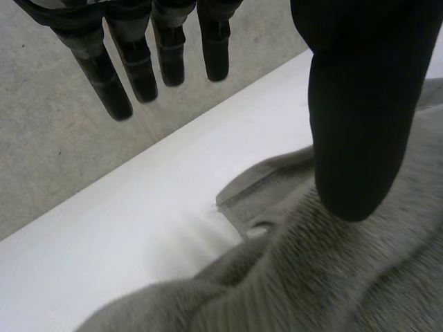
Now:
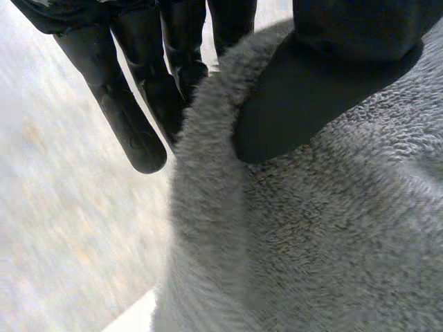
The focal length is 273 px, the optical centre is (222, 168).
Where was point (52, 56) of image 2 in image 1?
out of view
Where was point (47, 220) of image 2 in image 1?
out of view
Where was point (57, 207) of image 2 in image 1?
out of view
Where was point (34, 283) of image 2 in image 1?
out of view
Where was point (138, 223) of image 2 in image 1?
[55, 134]
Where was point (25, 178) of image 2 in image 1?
out of view
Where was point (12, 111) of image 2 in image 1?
out of view
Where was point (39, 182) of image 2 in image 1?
out of view
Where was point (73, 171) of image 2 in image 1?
out of view
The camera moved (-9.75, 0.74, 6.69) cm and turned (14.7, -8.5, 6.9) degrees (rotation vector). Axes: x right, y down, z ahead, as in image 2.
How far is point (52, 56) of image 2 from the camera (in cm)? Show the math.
Match in image 1: out of view, so can't triangulate
Depth by eye ≈ 54.7 cm
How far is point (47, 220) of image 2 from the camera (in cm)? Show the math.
Match in image 1: out of view, so can't triangulate
Depth by eye ≈ 52.4 cm
